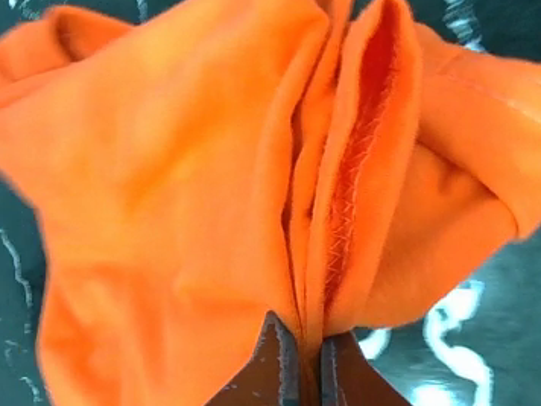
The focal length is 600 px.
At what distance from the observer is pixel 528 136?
169 mm

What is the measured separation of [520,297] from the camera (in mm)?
246

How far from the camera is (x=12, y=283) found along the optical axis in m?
0.294

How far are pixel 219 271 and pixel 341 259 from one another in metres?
0.041

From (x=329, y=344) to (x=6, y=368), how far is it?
233 millimetres

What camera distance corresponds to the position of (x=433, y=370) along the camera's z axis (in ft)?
0.835

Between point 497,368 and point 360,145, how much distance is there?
0.155 m

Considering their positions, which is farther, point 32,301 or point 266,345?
point 32,301

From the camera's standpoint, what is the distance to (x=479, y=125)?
0.564 ft

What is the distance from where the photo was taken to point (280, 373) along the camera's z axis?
10.2 cm

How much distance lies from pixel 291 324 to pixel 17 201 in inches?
8.05

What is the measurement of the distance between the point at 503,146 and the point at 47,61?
193 millimetres

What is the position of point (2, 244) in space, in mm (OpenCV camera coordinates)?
(-128, 20, 294)

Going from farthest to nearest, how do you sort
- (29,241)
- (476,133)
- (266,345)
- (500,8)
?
(29,241)
(500,8)
(476,133)
(266,345)

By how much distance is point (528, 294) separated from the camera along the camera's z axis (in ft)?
0.805

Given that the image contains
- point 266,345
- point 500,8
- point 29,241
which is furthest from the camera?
point 29,241

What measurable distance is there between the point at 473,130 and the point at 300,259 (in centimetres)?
7.3

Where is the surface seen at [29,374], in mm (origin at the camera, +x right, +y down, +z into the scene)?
(-117, 84, 294)

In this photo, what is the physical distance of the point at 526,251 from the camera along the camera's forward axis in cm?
24.5

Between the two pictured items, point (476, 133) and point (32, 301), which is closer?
point (476, 133)

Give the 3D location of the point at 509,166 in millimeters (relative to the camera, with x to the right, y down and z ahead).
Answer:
(70, -11, 170)

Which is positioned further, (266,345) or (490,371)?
(490,371)

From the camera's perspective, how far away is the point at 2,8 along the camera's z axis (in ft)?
0.947
